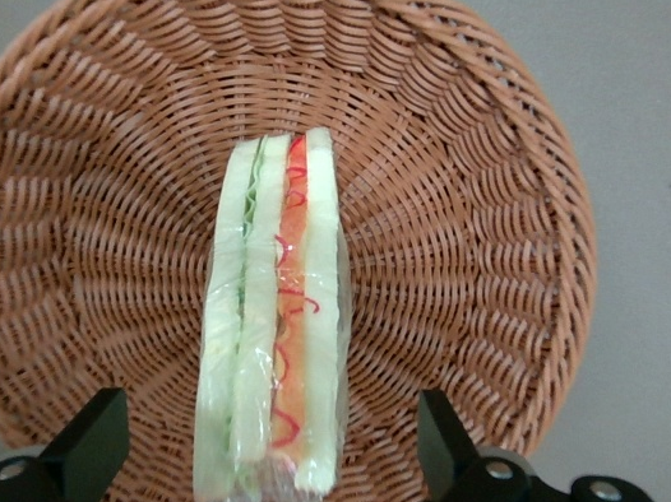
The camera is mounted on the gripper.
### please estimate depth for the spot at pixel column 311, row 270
Looks like 18.6 centimetres.

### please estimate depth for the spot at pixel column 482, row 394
Looks like 25.1 centimetres.

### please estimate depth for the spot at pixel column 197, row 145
Looks like 24.4 centimetres.

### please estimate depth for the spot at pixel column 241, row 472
Looks like 15.3 centimetres.

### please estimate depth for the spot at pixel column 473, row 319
Looks like 26.5 centimetres.

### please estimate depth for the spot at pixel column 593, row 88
Looks like 25.5 centimetres.

